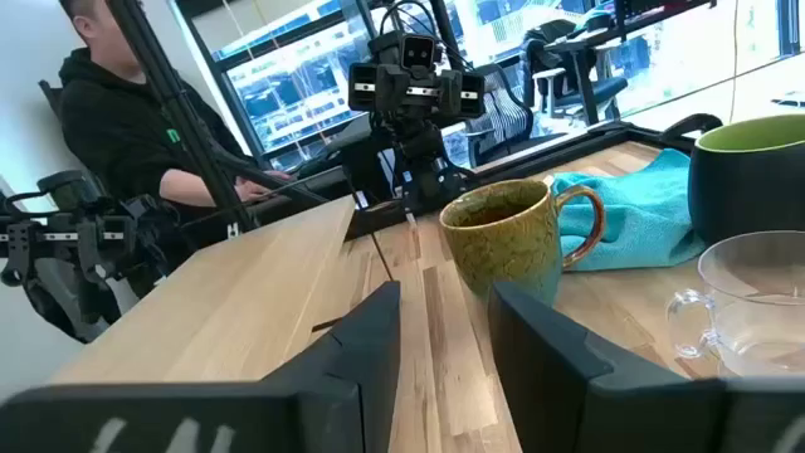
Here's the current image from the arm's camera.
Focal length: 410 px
- measured fingertip distance to the turquoise cloth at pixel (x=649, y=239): 346 mm
- lateral gap from the gripper to the handle at pixel (x=694, y=339): Right by 198 mm
- tool-frame up/down offset to the handle at pixel (x=694, y=339): Down by 126 mm
- forward TCP travel left to the handle at pixel (x=694, y=339): 155 mm
- left or right from the jaws to the brown mug: Right
